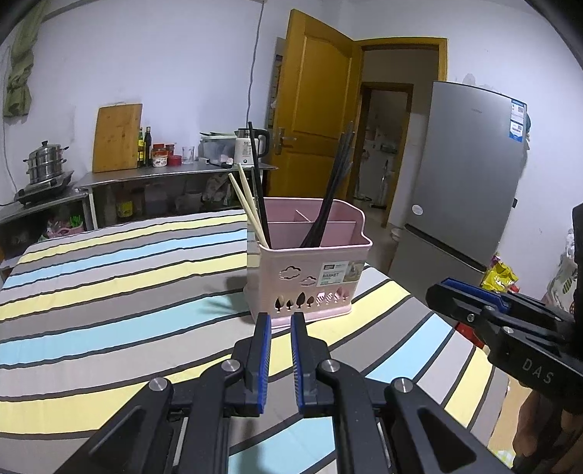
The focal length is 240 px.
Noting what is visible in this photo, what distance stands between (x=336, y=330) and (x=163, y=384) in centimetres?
26.2

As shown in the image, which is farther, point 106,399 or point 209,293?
point 209,293

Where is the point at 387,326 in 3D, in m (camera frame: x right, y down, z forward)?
(0.138, 0.125, 0.303)

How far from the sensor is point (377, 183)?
3.883m

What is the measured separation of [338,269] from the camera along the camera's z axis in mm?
283

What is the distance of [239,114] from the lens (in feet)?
5.278

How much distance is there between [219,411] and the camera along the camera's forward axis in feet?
0.168

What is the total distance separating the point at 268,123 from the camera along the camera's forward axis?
5.893 feet

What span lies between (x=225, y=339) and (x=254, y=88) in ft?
6.115

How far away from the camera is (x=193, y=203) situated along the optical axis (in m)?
1.501

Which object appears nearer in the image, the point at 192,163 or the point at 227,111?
the point at 192,163

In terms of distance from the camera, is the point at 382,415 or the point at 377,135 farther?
the point at 377,135

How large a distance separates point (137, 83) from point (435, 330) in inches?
72.73

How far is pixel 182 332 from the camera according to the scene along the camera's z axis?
0.807 ft

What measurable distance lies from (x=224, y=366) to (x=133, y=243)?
46.6 cm

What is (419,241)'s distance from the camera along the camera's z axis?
1049mm

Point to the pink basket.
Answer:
(309, 274)

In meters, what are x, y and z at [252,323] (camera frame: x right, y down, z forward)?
(-0.049, 0.109, 0.283)
